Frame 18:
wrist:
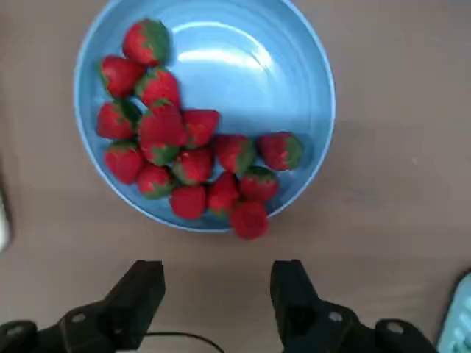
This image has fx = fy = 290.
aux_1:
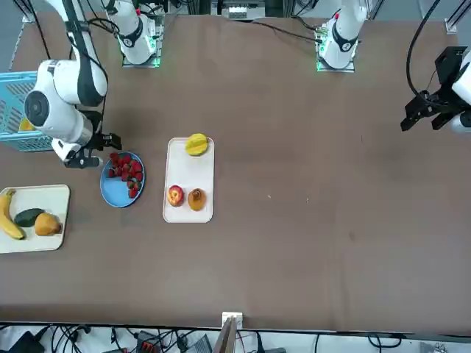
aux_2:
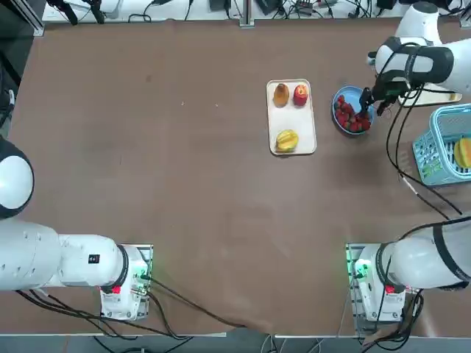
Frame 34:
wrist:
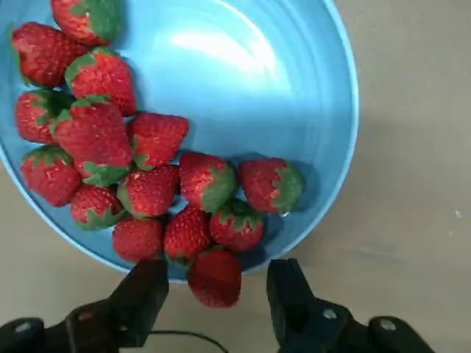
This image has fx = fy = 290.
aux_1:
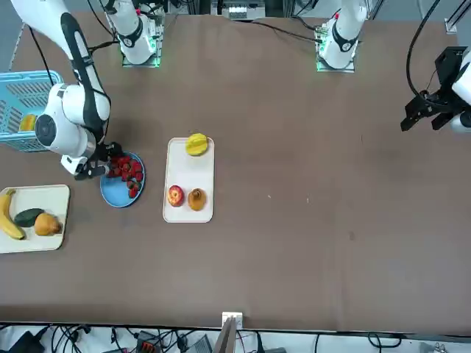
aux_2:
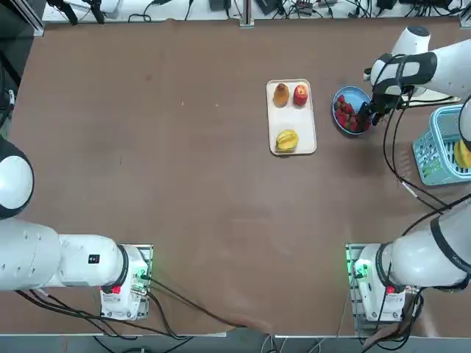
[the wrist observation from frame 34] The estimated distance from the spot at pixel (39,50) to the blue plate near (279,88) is 5 in.
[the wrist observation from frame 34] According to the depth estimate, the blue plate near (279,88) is 6 in from the camera.
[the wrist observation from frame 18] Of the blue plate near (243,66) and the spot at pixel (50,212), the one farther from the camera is the spot at pixel (50,212).
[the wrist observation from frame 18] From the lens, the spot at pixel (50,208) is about 11 in away.
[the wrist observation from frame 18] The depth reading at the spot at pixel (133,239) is 11 in.
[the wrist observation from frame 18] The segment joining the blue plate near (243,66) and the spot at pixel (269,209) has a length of 5 in.
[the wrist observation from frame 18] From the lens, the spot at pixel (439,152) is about 10 in away.
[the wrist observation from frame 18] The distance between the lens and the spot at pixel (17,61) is 9 in.
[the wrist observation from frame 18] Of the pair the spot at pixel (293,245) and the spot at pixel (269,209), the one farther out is the spot at pixel (293,245).
